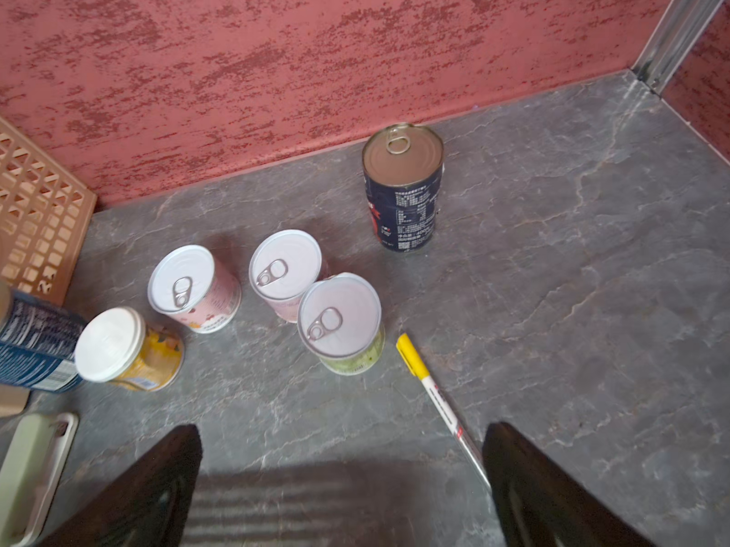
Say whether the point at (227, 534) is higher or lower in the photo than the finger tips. lower
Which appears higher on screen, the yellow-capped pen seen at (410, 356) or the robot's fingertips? the yellow-capped pen seen at (410, 356)
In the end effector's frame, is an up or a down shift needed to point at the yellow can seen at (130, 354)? down
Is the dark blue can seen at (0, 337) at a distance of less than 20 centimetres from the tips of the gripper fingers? no
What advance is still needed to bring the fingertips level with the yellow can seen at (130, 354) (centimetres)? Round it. 16 centimetres
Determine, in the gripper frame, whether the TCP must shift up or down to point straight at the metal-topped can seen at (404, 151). up
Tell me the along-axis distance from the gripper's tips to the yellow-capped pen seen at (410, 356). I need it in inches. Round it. 6 inches
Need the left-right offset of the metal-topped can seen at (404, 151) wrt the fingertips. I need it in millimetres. right 59 millimetres
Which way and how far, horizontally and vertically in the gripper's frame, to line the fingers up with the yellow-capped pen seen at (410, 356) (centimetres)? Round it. right 7 centimetres; down 11 centimetres
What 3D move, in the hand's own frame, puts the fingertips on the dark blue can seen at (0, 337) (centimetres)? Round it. left 30 centimetres; down 9 centimetres; forward 16 centimetres
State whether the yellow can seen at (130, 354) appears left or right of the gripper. left
